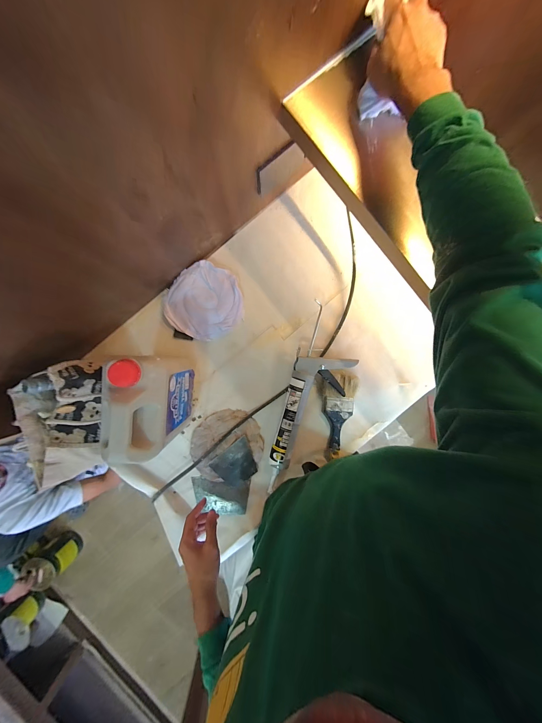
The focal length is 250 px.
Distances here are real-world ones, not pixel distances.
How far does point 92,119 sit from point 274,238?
0.412 m

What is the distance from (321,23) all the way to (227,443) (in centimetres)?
70.4

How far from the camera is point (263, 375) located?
24.96 inches

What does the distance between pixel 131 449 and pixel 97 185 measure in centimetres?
36.6

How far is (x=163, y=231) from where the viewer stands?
0.445 meters

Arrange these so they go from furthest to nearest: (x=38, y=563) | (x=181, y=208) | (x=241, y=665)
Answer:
1. (x=38, y=563)
2. (x=181, y=208)
3. (x=241, y=665)

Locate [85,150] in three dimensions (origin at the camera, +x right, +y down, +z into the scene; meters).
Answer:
(-0.195, -0.222, 0.268)

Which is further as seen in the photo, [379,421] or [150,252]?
[379,421]

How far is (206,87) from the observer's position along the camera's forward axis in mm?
287

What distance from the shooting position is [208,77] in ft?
0.917

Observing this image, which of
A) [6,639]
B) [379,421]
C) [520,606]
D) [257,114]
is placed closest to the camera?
[520,606]

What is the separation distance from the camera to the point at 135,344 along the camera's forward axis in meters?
0.607

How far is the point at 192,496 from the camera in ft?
2.031

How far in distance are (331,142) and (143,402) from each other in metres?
0.505

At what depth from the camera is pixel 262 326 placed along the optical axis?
0.625m

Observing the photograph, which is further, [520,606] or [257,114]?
[257,114]

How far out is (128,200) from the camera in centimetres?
34.4

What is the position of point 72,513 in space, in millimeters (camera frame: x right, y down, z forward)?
(-936, 717, 1199)

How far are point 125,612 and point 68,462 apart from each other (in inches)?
49.81

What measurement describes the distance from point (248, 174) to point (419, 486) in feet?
1.802

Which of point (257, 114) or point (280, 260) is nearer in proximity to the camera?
point (257, 114)

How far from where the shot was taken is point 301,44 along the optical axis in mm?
326

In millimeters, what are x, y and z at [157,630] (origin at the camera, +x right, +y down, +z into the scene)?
(-537, 1277, 1207)
